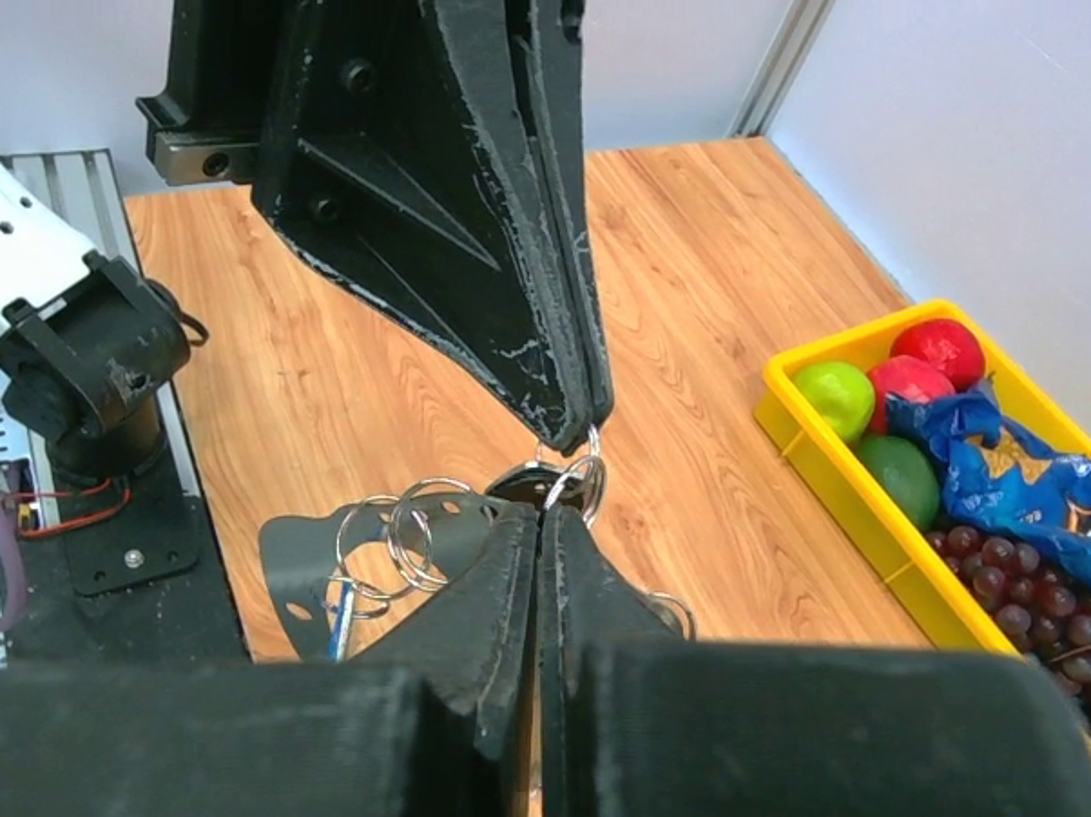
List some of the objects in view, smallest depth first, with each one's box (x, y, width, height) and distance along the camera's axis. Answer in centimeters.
- green apple: [792, 362, 83, 82], 60.6 cm
- red apple: [868, 357, 89, 76], 62.4 cm
- red apple: [890, 319, 96, 72], 67.1 cm

